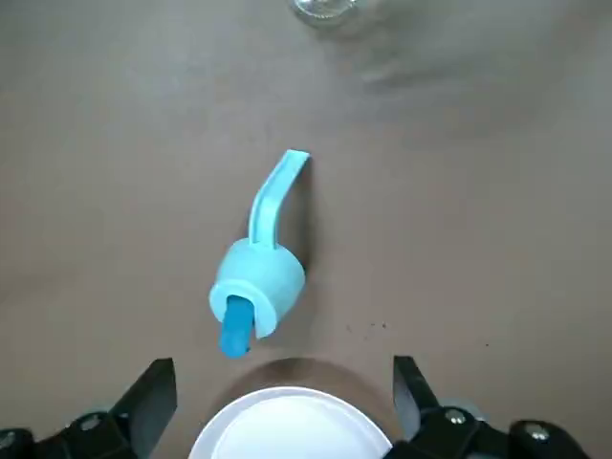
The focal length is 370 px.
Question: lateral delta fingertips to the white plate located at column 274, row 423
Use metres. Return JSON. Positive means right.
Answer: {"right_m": -0.019}

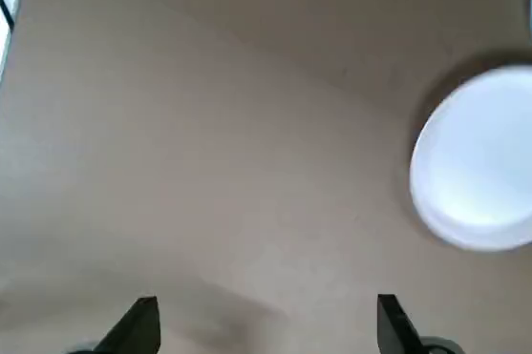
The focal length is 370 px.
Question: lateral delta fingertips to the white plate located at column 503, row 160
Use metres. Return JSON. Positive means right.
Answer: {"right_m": 0.224}

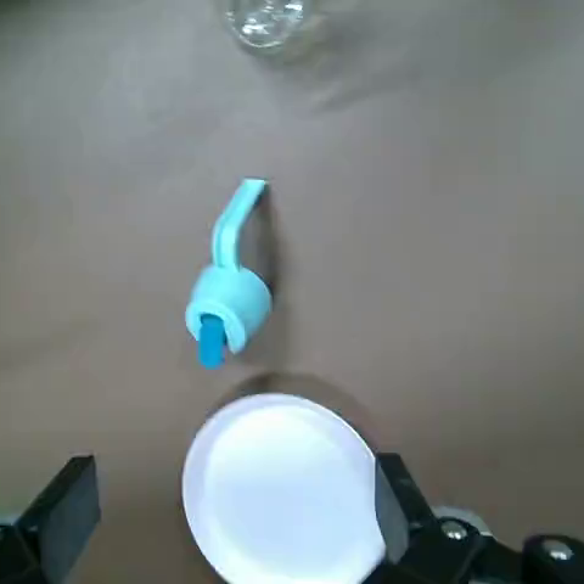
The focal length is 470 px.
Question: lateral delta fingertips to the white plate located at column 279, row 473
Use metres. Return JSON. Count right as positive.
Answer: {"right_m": 0.020}

